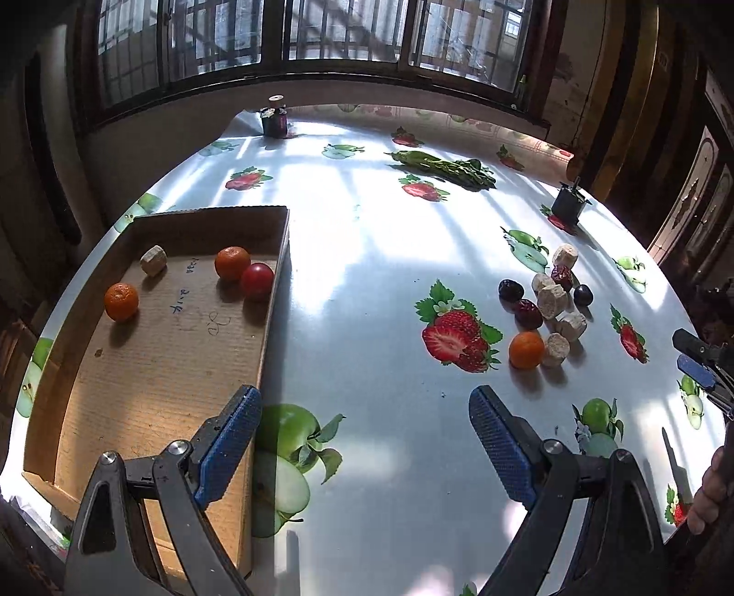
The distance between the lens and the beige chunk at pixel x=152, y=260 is 21.7 centimetres.
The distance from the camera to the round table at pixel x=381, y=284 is 25.2 centimetres.
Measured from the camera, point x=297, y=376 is 18.9 centimetres away.
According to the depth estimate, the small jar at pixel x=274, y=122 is 49.9 centimetres from the camera.
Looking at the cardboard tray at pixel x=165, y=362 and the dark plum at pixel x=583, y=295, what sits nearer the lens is the cardboard tray.
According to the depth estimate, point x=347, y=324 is 22.2 centimetres from the camera.
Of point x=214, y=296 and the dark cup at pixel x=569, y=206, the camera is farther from the dark cup at pixel x=569, y=206.
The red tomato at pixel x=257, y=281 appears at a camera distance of 20.9 centimetres.
